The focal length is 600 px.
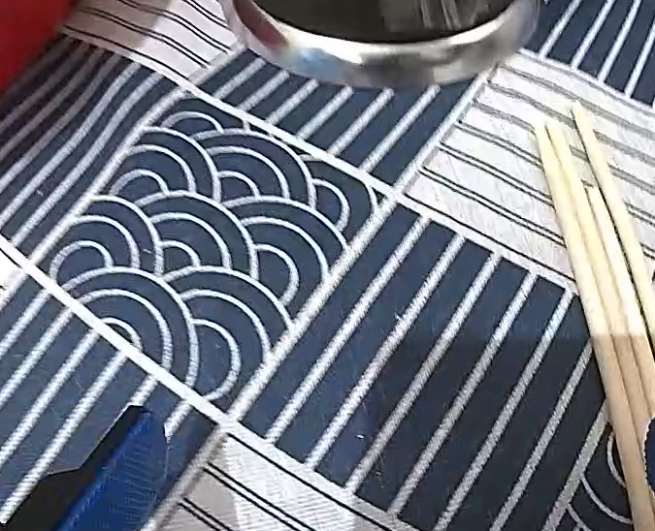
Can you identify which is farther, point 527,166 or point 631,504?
point 527,166

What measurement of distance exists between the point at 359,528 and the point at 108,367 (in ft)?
0.236

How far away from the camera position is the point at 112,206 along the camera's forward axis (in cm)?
16.3

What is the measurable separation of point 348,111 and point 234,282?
0.206 feet

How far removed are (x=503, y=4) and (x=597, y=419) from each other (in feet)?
0.417

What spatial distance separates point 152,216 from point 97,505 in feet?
0.300

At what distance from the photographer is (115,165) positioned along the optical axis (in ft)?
0.555

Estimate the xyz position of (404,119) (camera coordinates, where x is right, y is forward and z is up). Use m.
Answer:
(0.022, 0.172, 0.043)

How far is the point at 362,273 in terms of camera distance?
5.90 inches

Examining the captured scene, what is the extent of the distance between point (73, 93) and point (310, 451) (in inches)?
5.52

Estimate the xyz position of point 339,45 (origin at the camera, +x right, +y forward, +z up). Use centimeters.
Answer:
(0.3, 17.4, 6.7)

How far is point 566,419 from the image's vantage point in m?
0.130

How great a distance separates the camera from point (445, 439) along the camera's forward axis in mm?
130

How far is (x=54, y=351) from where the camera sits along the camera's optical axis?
0.473 feet

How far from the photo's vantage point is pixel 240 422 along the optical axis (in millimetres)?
134

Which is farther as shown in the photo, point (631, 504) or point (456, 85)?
point (456, 85)

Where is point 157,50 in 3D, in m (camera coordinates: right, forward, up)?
(-0.059, 0.189, 0.072)

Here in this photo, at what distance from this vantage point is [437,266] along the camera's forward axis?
15.0 cm

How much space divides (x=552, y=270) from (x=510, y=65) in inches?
2.99

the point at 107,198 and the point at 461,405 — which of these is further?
the point at 107,198

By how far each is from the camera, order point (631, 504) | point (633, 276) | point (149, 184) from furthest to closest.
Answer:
1. point (149, 184)
2. point (633, 276)
3. point (631, 504)

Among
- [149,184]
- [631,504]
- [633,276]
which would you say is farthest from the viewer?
[149,184]

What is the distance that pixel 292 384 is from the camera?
138 mm
